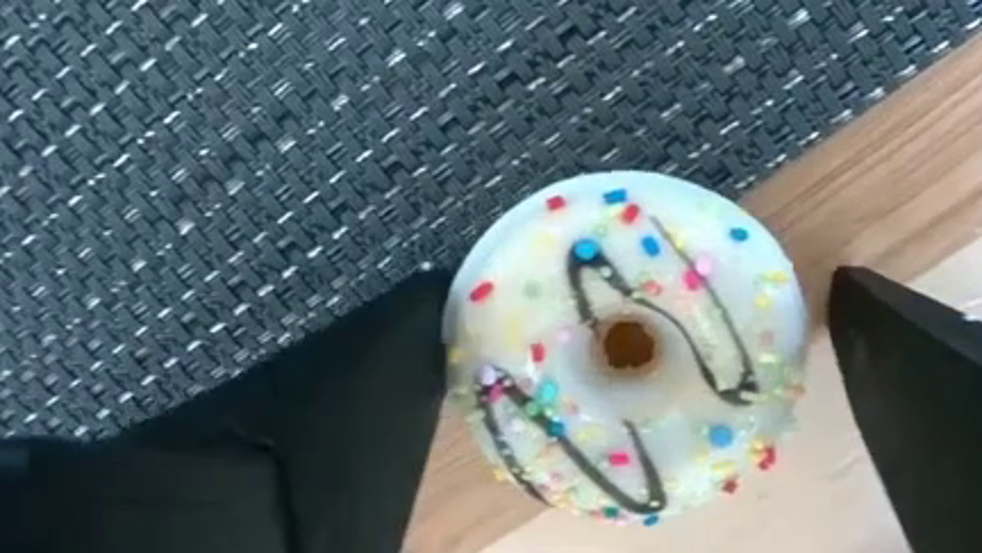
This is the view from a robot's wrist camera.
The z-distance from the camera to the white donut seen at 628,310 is 9 centimeters.
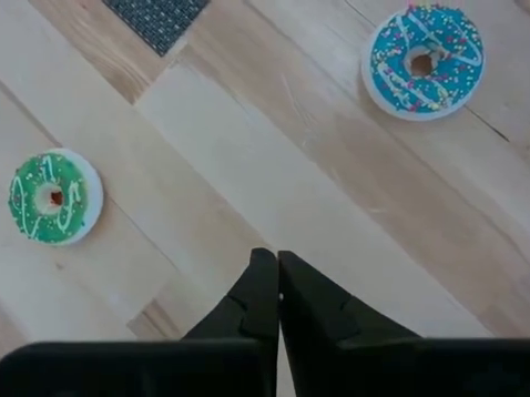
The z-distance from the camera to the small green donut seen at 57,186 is 18 centimeters.
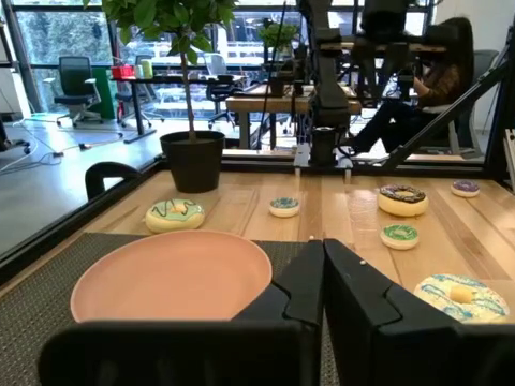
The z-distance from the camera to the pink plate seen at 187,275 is 39 centimeters.
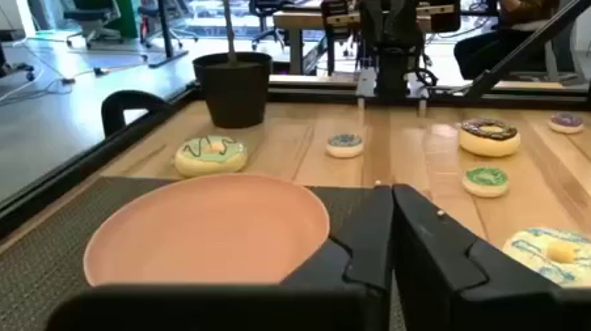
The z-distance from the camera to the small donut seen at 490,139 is 55 centimeters.
